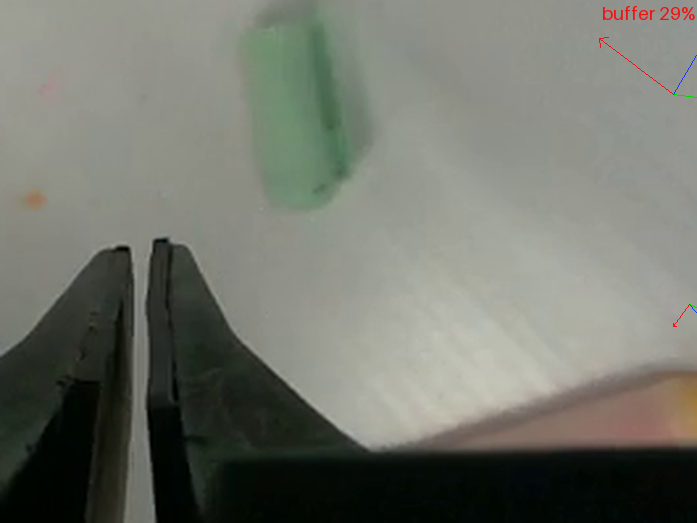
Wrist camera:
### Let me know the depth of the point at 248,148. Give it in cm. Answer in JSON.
{"estimate_cm": 24.2}

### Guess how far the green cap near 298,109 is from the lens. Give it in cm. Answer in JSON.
{"estimate_cm": 21.7}

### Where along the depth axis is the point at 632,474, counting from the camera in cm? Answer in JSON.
{"estimate_cm": 3.7}

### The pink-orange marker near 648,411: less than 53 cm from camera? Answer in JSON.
{"estimate": true}

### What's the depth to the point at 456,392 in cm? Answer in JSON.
{"estimate_cm": 23.9}

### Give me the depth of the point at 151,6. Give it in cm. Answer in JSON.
{"estimate_cm": 24.1}

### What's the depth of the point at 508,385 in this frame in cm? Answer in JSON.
{"estimate_cm": 23.5}

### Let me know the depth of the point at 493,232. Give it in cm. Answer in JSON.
{"estimate_cm": 22.9}

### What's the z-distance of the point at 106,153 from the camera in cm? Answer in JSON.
{"estimate_cm": 25.4}

